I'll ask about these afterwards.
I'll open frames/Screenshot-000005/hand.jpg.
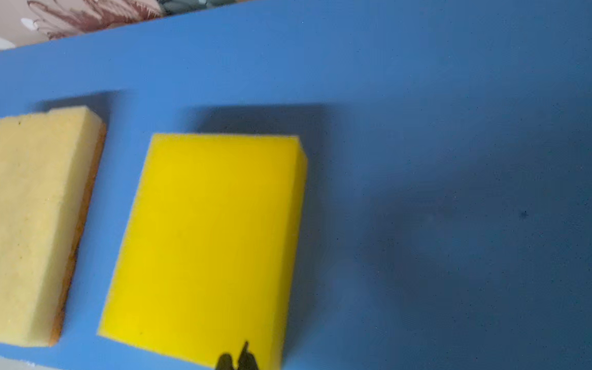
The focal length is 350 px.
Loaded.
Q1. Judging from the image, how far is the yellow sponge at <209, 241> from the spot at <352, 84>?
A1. 10.0 centimeters.

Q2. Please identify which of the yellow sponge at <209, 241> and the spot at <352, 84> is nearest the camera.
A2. The yellow sponge at <209, 241>.

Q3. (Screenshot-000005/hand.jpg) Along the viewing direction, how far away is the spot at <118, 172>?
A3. 18.1 centimeters.

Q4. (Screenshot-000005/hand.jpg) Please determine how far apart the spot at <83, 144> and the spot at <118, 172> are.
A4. 2.3 centimeters.

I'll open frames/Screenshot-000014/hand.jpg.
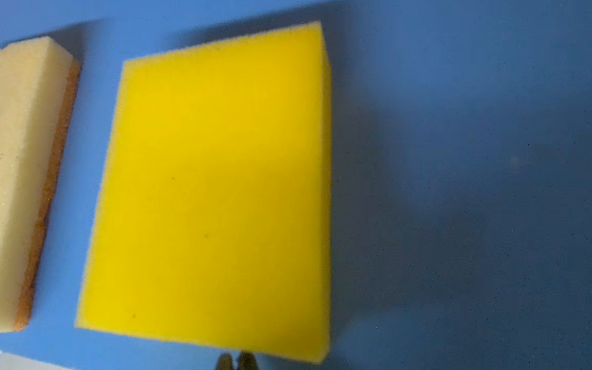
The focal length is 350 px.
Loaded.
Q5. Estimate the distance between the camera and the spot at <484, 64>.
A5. 11.7 centimeters.

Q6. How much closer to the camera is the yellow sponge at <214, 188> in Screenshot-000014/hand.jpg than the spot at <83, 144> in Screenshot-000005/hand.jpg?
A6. 7.8 centimeters.

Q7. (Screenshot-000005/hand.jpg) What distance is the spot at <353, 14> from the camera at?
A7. 18.9 centimeters.

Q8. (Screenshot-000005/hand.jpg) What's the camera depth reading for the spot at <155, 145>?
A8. 15.1 centimeters.

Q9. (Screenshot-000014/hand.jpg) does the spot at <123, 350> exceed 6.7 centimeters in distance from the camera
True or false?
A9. True.

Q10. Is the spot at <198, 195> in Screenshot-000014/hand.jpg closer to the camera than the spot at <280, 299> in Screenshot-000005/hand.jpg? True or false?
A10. True.

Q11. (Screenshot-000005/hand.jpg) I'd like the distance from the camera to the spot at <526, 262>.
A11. 14.1 centimeters.

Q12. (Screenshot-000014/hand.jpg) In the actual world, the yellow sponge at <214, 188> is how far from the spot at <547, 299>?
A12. 8.8 centimeters.

